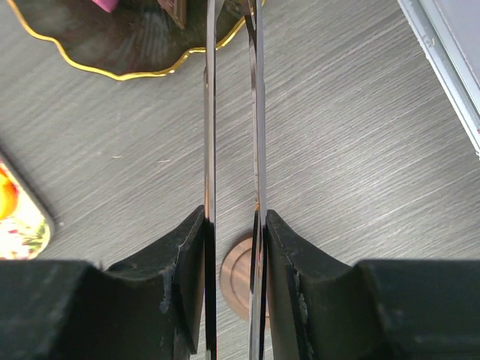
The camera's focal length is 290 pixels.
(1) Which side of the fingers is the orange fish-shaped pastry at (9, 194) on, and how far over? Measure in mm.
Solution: 229 millimeters left
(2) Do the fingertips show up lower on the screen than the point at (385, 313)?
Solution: No
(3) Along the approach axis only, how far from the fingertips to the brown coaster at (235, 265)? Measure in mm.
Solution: 27 millimeters
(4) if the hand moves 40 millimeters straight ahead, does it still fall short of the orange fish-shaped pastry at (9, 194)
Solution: Yes
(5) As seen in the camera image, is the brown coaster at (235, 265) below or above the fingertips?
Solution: Below
